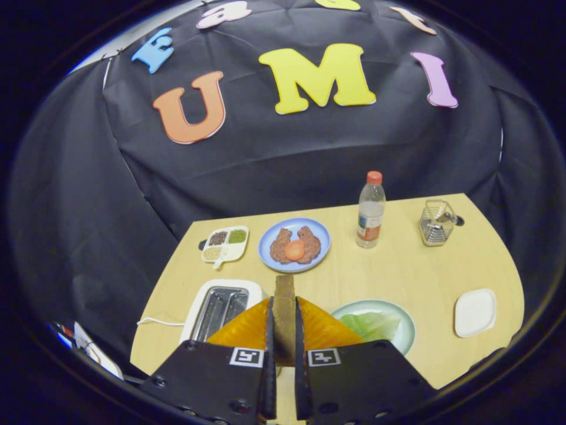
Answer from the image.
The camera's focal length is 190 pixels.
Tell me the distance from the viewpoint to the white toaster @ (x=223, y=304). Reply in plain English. It's roughly 10.1 inches from the lens.
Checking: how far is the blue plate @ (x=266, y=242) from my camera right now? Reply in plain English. It's about 21.9 inches away.
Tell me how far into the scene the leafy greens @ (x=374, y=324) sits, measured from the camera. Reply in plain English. The camera is 10.6 inches from the leafy greens @ (x=374, y=324).
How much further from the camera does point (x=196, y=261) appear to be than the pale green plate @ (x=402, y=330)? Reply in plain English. About 13.2 inches.
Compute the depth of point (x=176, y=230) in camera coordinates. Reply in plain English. Around 37.3 inches.
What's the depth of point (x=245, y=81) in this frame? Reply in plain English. Its depth is about 19.7 inches.
